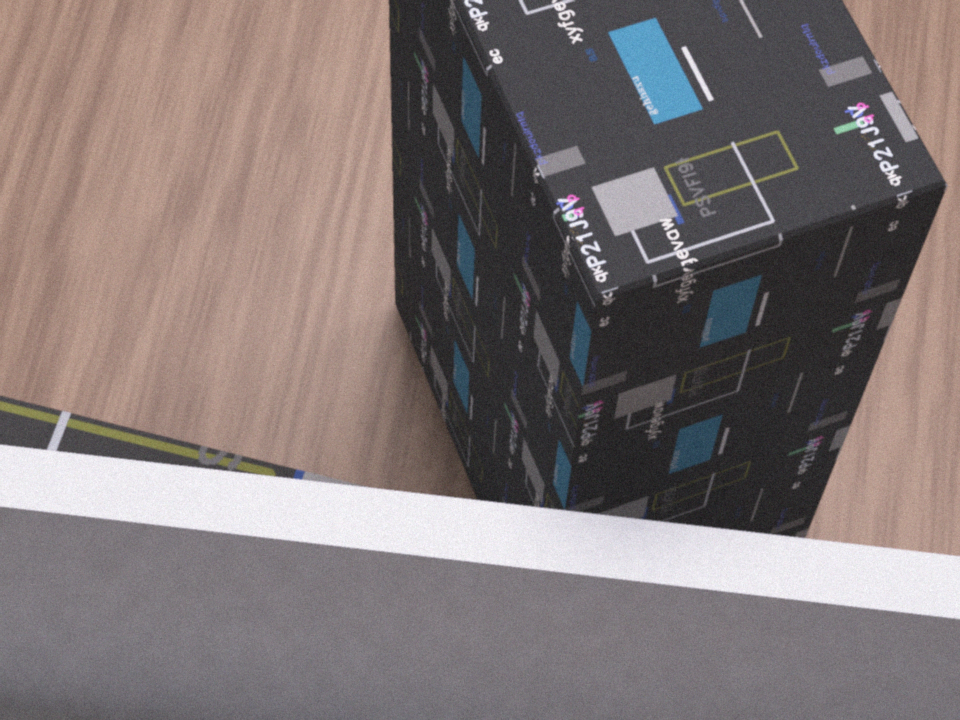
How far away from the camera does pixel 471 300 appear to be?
17.54 inches

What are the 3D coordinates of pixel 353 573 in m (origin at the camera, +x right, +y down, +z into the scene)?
(-0.023, 0.039, 0.389)

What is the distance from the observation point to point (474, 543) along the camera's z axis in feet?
1.245

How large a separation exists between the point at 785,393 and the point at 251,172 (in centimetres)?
19.4

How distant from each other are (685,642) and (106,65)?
255 mm

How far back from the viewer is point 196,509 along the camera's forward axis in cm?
38.1

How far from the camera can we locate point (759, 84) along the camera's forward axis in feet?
1.208

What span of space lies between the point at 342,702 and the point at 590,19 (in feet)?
0.529

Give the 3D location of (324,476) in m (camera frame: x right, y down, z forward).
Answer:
(-0.037, 0.028, 0.516)

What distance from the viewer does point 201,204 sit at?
552mm

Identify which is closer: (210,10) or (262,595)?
(262,595)

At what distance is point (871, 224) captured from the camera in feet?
1.190

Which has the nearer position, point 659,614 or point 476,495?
point 659,614

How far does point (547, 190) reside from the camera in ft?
1.173

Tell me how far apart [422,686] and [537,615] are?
52mm

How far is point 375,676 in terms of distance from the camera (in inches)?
17.22

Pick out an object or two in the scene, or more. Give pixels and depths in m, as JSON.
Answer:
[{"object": "box", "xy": [650, 246], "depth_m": 0.353}]

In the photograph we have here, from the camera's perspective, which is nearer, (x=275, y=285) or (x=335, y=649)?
(x=335, y=649)
